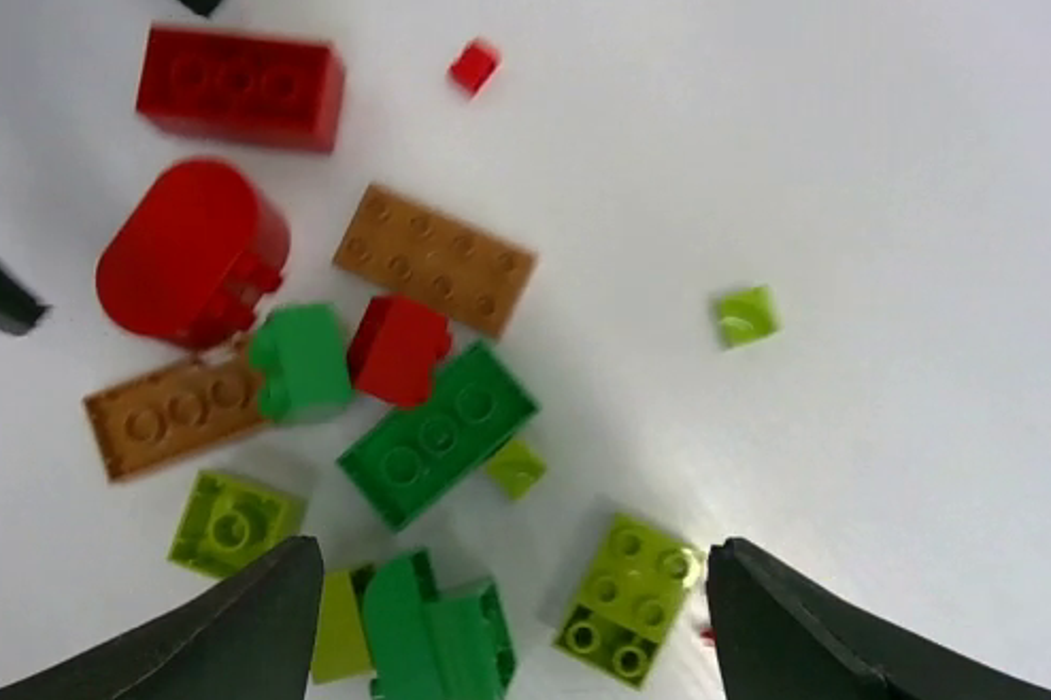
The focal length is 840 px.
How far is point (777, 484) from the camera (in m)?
0.279
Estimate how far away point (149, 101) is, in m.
0.281
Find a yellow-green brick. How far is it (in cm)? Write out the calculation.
Pixel: (339, 645)
Endpoints: (340, 571), (342, 678)
Size in pixels = sqrt((342 - 340)**2 + (678 - 571)**2) = 107 px
Actual size ~ 3.2 cm
Distance from the camera = focal length * actual size / size in pixels = 840 * 3.2 / 107 = 25.1 cm
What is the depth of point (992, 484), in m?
0.274
